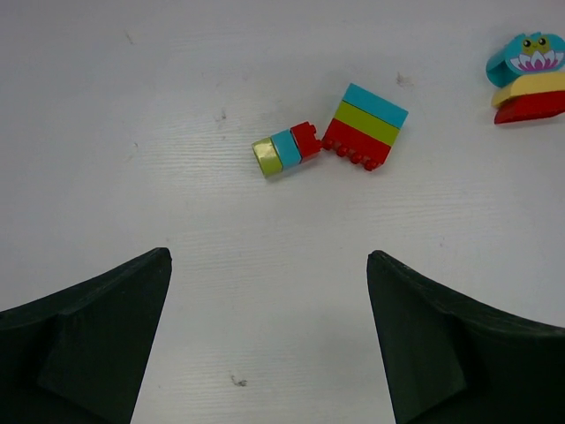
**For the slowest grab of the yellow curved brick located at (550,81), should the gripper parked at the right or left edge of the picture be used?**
left

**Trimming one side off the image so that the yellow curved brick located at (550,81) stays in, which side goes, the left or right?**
left

